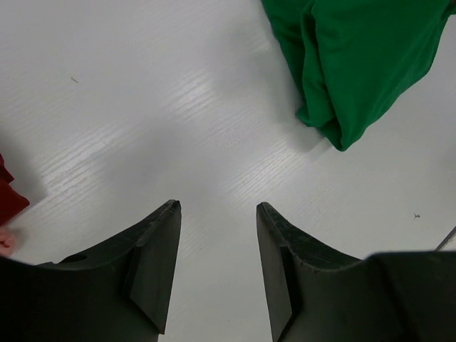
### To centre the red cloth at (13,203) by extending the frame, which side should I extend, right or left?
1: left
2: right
1: left

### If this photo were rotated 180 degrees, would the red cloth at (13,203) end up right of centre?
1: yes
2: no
1: yes

